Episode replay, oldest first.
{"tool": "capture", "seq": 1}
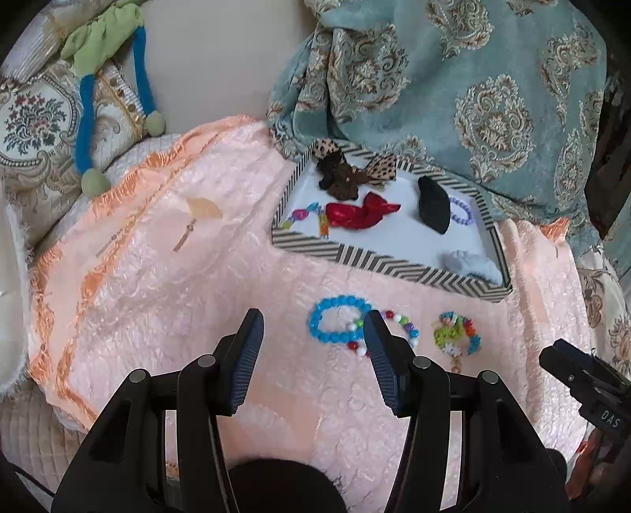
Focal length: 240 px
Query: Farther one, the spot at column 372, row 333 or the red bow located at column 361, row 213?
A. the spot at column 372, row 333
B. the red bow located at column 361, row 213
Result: B
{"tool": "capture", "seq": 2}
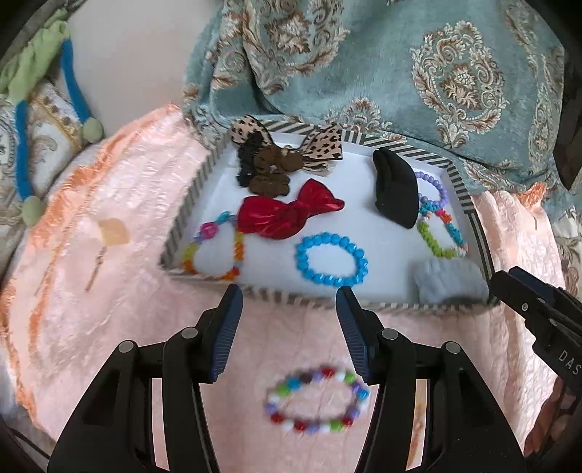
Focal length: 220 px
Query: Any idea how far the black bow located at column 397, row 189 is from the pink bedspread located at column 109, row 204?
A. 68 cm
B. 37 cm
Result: B
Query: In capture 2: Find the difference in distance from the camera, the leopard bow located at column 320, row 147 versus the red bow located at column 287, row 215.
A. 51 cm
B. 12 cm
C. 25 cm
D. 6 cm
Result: D
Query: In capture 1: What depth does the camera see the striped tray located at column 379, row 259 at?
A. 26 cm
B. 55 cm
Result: A
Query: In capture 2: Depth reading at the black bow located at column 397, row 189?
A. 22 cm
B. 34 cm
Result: A
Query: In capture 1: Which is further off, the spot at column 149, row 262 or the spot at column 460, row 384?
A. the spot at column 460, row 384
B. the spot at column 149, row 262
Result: B
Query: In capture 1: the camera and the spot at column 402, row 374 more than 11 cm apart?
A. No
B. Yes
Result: A
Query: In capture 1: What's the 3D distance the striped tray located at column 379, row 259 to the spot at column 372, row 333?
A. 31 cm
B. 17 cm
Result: B
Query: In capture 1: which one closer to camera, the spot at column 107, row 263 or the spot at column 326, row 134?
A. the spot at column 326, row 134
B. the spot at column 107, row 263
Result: B
